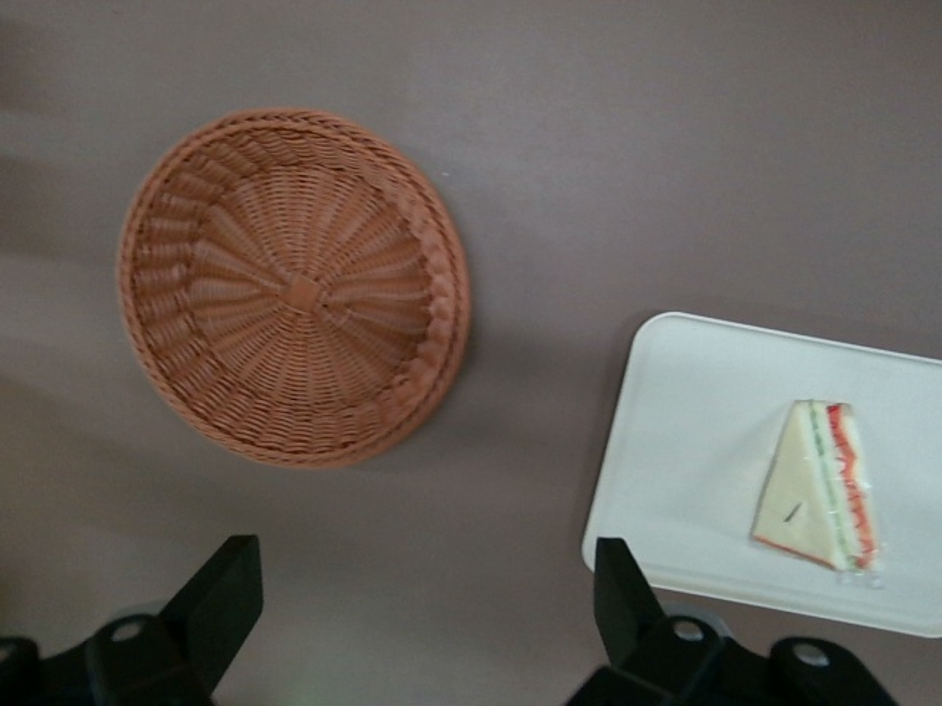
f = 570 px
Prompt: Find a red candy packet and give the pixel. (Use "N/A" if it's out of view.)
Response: N/A

Prompt: To grab the basket at (295, 287), do I steer left or right? (Use "N/A" if it's out of view.)
Response: My answer: left.

